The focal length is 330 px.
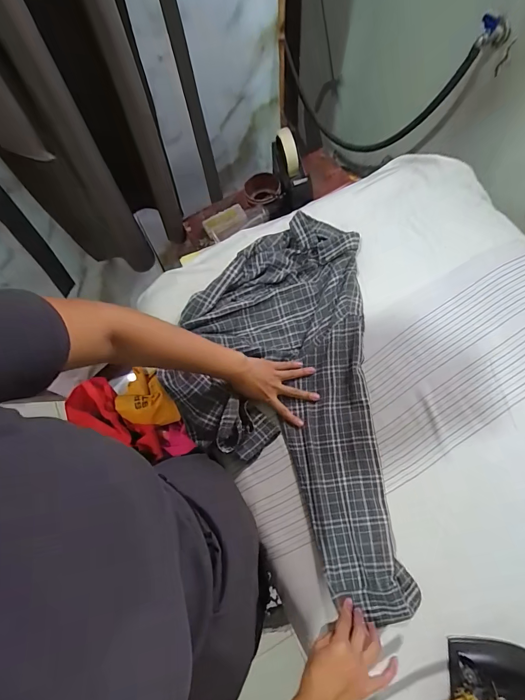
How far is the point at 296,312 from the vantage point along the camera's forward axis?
712 mm

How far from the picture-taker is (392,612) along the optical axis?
0.45 m

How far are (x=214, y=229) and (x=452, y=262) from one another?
21.05 inches

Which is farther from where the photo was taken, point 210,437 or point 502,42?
point 502,42

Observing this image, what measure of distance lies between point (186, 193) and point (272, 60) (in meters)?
0.46

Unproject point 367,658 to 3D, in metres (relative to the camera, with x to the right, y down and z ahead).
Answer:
(0.148, 0.434, 0.387)

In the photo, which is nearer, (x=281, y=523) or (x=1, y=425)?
(x=1, y=425)

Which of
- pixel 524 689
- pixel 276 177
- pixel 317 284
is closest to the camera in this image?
pixel 524 689

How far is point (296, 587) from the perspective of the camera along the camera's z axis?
0.49 metres

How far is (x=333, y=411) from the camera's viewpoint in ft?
2.02

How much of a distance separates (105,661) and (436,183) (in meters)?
0.95

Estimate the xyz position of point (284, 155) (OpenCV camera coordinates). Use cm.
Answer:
(6.4, -44.6, 88.5)

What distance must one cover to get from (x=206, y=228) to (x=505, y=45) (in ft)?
2.49

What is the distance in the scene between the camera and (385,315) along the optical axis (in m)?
0.69

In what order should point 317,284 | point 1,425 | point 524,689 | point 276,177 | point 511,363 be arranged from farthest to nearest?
point 276,177
point 317,284
point 511,363
point 524,689
point 1,425

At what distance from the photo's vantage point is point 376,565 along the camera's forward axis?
468mm

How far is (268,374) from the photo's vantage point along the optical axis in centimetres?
60.9

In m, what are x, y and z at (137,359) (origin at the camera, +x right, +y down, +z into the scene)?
(-0.168, 0.022, 0.481)

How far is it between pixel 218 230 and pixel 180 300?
19.0 cm

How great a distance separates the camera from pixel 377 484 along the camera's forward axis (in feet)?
1.77

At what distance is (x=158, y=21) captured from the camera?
2.468 ft

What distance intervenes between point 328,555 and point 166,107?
1.10 meters

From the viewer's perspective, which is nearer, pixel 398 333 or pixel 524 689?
pixel 524 689
